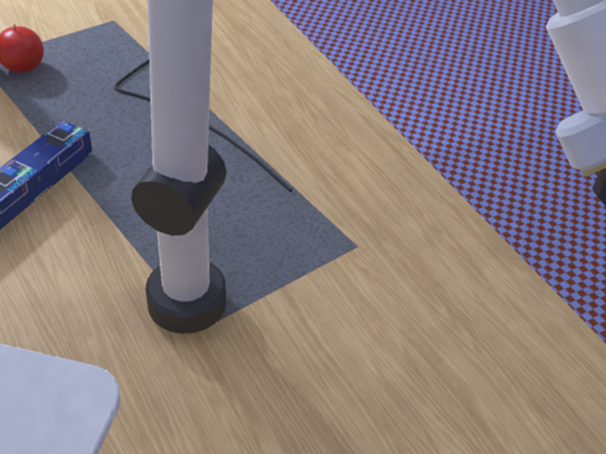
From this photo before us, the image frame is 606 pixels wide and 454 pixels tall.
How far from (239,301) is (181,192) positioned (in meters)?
0.209

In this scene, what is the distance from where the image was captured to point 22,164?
0.961 meters

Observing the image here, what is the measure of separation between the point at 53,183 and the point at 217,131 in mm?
223

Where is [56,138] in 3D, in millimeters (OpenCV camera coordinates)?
(-304, -109, 999)

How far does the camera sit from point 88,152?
40.52 inches

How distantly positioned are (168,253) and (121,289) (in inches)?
4.91

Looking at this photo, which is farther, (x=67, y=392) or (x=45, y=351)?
(x=45, y=351)

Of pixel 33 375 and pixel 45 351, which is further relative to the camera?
pixel 45 351

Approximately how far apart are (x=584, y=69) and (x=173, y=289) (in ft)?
1.496

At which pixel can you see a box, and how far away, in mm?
[20, 182], 939 mm

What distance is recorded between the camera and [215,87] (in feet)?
3.802

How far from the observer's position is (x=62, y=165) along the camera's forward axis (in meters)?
0.992

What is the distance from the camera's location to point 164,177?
0.710 metres

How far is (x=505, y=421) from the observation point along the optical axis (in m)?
0.792

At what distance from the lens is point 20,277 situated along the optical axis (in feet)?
2.900

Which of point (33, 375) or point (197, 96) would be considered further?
point (197, 96)

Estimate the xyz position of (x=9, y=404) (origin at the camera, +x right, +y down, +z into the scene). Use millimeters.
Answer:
(-153, 93, 424)

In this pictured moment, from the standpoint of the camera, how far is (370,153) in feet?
3.525
